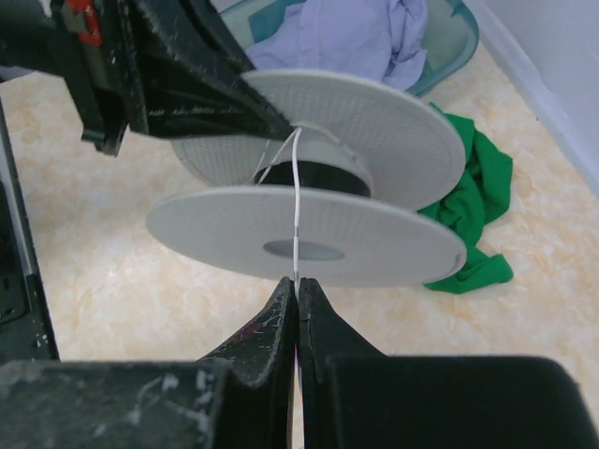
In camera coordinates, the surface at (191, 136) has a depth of 228 mm.
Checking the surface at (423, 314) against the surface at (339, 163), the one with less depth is the surface at (339, 163).
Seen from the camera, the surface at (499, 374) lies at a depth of 32 mm.
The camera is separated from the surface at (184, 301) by 495 mm.
